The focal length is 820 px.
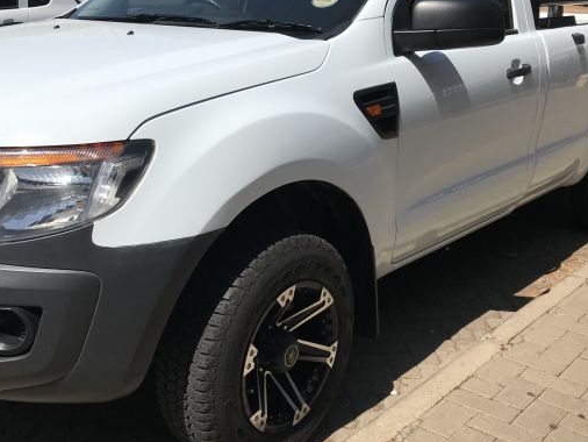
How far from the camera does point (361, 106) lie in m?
2.90

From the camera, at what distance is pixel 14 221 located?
84.7 inches

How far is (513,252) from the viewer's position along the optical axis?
17.1 feet

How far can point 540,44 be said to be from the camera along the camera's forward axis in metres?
4.11

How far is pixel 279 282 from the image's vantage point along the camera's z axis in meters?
2.55

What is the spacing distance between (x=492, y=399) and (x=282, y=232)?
1.17 m

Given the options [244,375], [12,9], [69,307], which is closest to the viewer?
[69,307]

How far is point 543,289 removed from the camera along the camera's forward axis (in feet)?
15.2

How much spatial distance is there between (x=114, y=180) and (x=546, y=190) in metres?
3.02

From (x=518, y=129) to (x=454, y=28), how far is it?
98 centimetres

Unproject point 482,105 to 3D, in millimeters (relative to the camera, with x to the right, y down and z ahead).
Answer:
(811, -500, 3567)

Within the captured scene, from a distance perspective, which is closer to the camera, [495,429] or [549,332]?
[495,429]

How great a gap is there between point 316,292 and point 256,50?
84cm

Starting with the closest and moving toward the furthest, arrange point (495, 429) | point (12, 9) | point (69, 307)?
point (69, 307), point (495, 429), point (12, 9)

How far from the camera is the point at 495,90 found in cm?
365

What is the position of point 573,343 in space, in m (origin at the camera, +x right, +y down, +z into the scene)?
(1.24, 0.54, 3.74)

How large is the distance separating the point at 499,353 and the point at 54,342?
2.09 metres

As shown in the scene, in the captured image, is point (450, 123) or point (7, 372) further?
point (450, 123)

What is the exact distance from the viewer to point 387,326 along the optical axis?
4063 mm

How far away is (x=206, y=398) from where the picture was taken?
244cm

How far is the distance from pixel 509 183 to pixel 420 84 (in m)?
1.02

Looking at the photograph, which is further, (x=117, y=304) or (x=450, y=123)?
(x=450, y=123)

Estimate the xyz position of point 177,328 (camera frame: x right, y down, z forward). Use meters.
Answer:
(-0.34, 0.32, 2.40)
